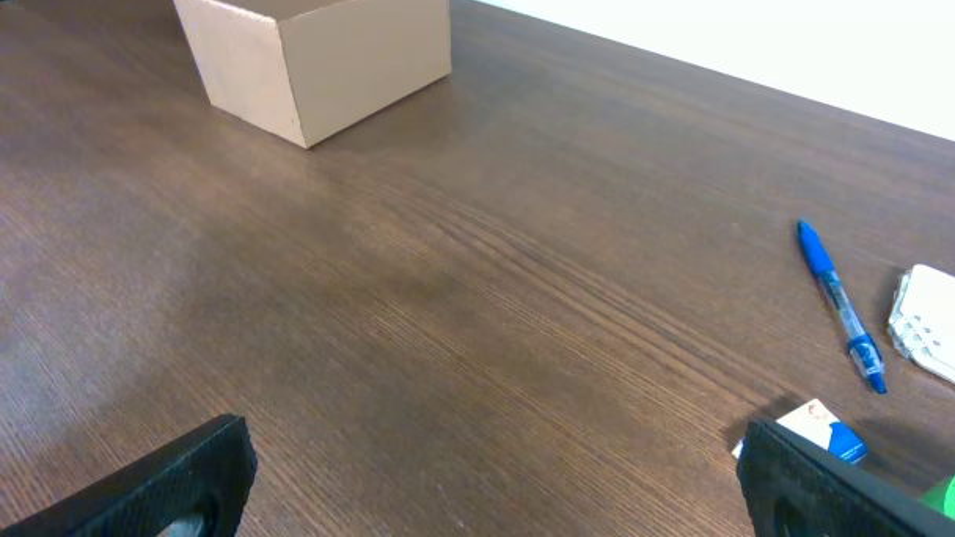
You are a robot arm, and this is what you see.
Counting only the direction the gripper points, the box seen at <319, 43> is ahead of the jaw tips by 35 cm.
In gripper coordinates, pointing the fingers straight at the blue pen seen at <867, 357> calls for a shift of 20 cm right and 10 cm down.
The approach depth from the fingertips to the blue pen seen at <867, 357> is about 16 cm.
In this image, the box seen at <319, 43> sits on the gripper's left.
